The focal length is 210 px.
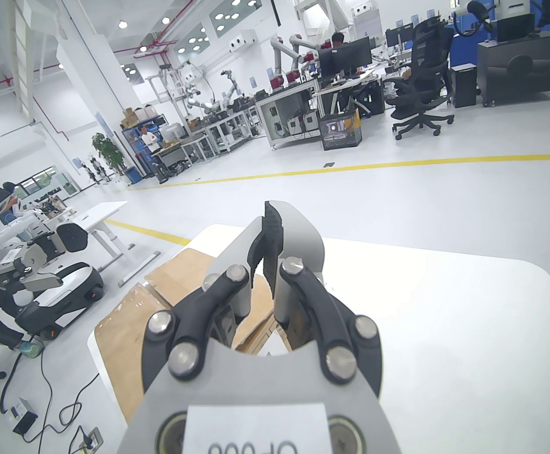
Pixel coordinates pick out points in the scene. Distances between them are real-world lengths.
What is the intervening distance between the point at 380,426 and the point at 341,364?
0.015m

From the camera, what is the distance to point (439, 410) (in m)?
0.187

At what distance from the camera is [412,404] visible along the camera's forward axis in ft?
0.656

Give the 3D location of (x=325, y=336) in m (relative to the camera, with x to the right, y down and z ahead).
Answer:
(0.015, 0.033, 0.064)

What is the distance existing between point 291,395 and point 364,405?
1.9 cm

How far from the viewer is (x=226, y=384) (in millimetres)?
52

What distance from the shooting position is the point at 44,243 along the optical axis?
0.312m

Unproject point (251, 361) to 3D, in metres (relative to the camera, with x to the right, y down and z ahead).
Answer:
(-0.007, 0.037, 0.057)

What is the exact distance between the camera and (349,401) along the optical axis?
0.052 meters

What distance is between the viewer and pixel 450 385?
0.643 ft

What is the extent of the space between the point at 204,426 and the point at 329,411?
29 millimetres

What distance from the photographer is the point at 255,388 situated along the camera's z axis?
0.052m

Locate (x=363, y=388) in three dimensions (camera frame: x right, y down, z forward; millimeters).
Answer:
(23, 42, 54)

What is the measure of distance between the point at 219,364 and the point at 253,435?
0.018m

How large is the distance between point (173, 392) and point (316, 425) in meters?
0.034

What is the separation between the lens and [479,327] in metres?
0.214

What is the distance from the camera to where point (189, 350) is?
2.14 inches
